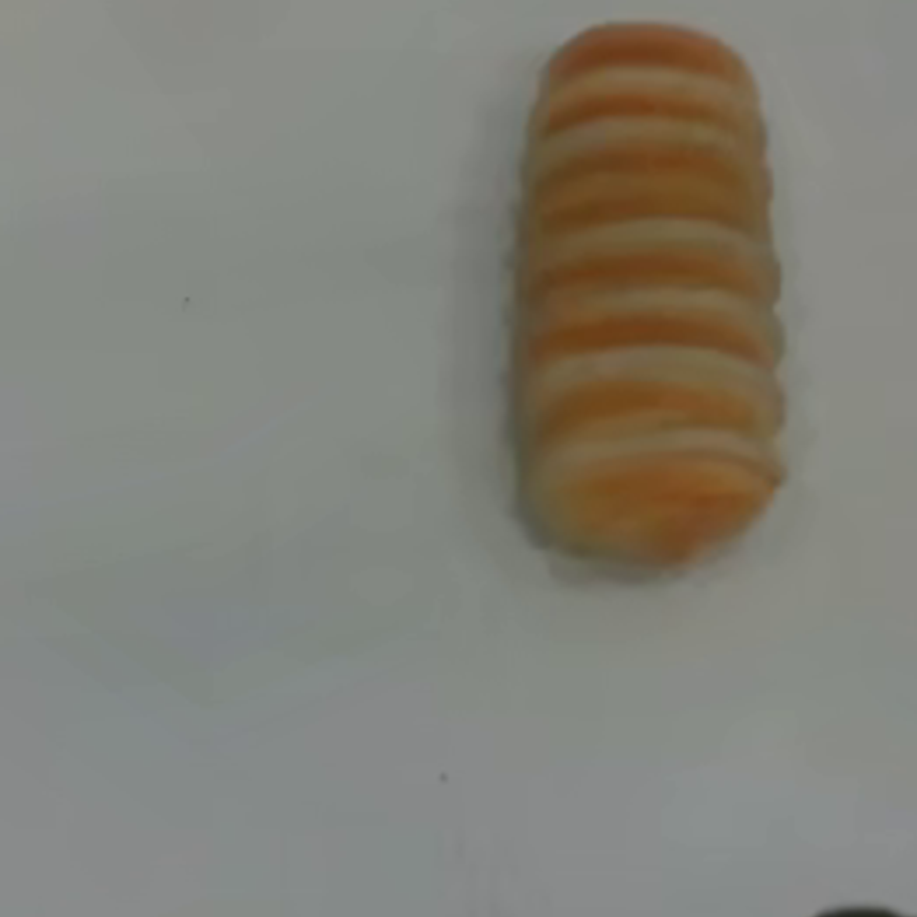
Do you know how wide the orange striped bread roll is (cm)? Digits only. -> 6.2
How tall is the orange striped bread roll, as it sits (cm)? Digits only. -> 4.2
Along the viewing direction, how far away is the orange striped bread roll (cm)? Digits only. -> 50.0
